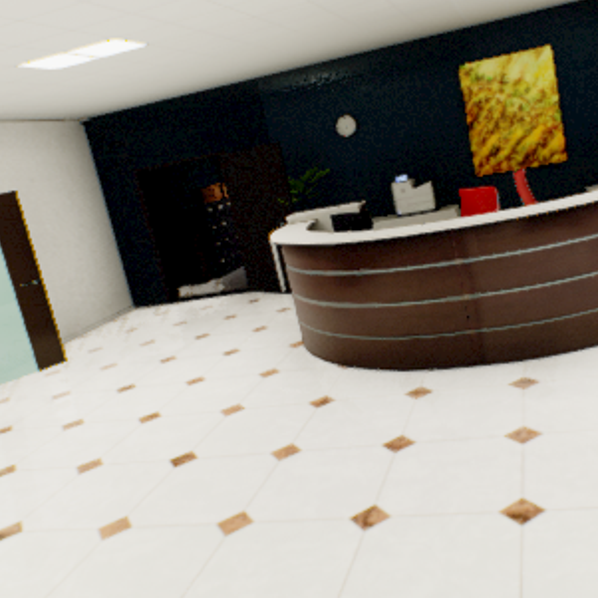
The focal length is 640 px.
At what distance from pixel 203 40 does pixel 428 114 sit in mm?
3505

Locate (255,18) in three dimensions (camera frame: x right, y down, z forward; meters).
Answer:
(-0.34, -2.36, 5.29)

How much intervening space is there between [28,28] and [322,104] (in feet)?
15.6

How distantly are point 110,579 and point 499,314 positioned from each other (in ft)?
9.85

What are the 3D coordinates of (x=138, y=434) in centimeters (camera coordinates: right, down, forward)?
(-119, 102, 514)

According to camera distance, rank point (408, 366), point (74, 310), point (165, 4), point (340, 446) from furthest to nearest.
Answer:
point (74, 310)
point (408, 366)
point (165, 4)
point (340, 446)

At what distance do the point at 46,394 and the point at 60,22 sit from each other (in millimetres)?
3812

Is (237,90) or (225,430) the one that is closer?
(225,430)

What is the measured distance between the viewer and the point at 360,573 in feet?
9.32

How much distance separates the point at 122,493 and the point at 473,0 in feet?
17.8

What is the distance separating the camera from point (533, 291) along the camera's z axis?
4516 millimetres

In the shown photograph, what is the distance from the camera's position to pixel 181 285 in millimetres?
11902

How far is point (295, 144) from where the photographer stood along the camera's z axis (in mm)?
8933

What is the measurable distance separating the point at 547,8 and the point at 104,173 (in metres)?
6.80

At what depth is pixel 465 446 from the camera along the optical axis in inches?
144

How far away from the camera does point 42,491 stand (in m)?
4.54

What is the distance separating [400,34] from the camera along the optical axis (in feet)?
24.1

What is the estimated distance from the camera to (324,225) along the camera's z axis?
7004 millimetres

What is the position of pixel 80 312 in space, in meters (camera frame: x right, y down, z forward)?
(-3.01, 0.16, 9.49)

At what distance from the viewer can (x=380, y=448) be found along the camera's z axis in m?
3.91

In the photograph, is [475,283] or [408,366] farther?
[408,366]

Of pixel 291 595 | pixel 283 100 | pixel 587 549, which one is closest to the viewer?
pixel 587 549

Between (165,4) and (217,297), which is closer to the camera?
(165,4)
